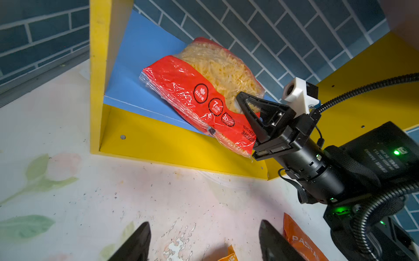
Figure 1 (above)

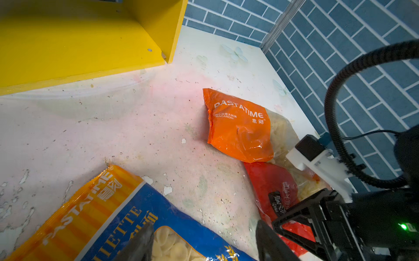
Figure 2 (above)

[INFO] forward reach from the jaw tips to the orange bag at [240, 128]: 221 millimetres
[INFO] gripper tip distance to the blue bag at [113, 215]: 125 millimetres
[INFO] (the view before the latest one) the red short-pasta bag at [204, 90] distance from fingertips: 154 millimetres
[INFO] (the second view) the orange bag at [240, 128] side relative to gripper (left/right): right
